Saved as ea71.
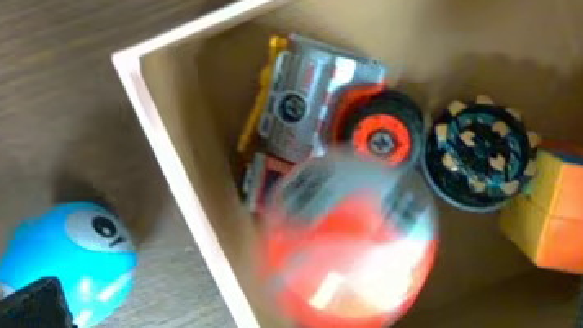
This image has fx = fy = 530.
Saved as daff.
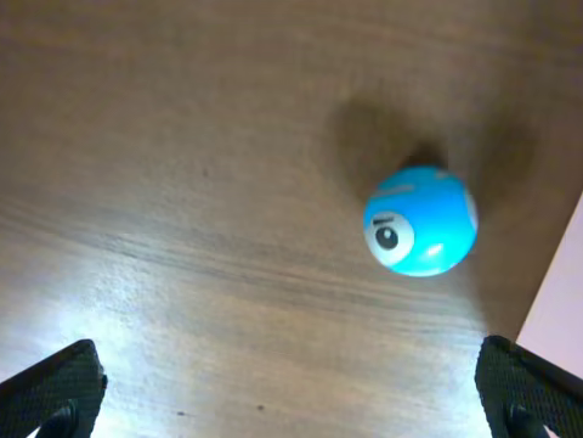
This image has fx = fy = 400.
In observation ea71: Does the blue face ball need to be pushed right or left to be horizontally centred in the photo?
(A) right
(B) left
(A) right
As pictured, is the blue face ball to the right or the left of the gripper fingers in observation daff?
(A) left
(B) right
(B) right
